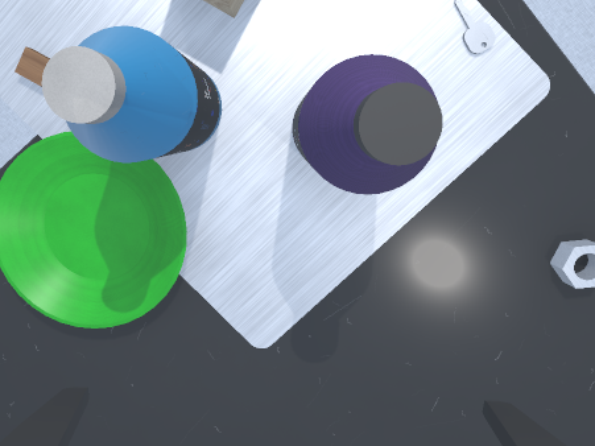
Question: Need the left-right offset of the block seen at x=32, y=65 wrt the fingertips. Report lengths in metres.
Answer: 0.179 to the left

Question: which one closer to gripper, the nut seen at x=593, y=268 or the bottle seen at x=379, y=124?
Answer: bottle

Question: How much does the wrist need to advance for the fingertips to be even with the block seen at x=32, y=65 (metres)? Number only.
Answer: 0.284

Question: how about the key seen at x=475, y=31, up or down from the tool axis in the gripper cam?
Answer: up

